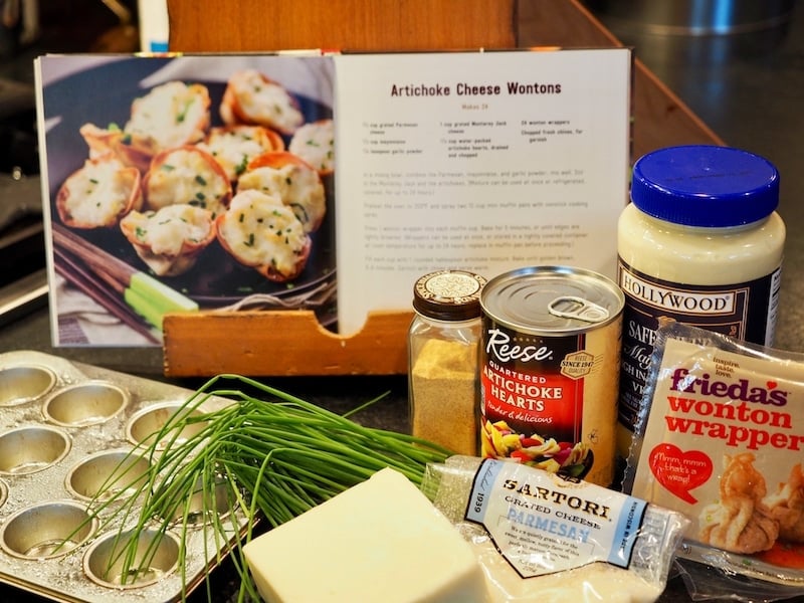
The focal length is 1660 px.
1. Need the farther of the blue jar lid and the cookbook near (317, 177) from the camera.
the cookbook
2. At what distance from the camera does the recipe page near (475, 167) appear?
around 1109mm
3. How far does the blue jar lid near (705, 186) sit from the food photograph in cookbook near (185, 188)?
around 360mm
